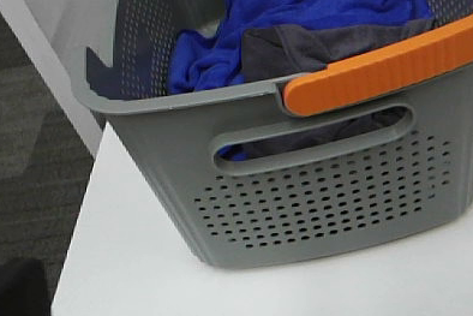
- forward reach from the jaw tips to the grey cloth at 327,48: 41.6 centimetres
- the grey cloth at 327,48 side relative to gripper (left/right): right
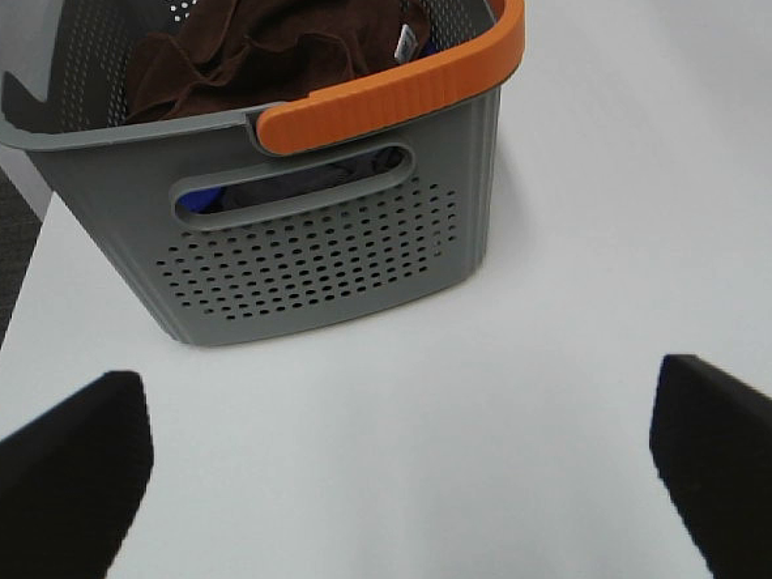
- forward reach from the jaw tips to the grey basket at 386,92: 18.7 centimetres
